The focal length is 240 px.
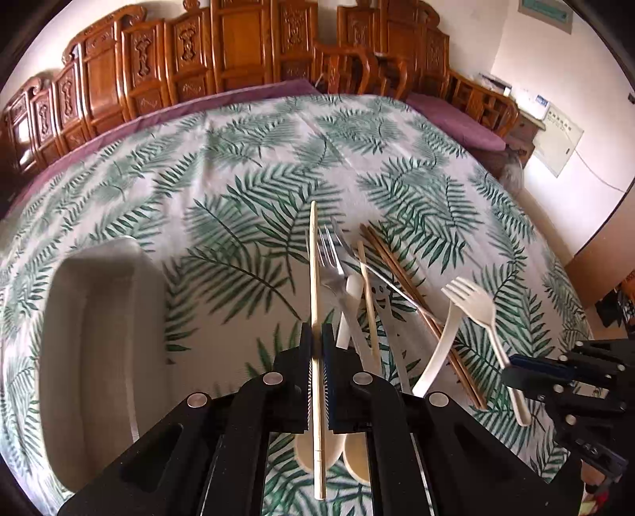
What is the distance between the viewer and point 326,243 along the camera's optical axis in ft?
0.753

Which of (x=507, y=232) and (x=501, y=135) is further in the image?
(x=501, y=135)

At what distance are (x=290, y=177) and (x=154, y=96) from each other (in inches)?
42.11

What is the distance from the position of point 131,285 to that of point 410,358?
0.256 m

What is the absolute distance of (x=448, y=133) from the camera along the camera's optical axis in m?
0.693

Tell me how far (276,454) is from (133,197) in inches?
13.52

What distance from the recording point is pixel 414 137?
392mm

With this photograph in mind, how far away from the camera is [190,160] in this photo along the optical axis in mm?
304

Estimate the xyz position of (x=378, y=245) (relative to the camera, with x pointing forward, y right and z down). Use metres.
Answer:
(0.229, 0.059, -0.024)

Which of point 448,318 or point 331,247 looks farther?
point 331,247

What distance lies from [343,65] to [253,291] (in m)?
0.836

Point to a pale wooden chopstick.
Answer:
(314, 262)

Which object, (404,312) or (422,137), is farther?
(422,137)

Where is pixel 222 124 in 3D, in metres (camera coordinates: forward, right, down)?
(0.373, -0.176, -0.271)

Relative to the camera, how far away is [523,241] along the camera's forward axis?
10.43 inches

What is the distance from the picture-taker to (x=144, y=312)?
0.139 metres

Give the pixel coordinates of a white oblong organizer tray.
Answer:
[99, 341]

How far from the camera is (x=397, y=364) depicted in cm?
17.0

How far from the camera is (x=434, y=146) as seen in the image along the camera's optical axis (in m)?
0.381
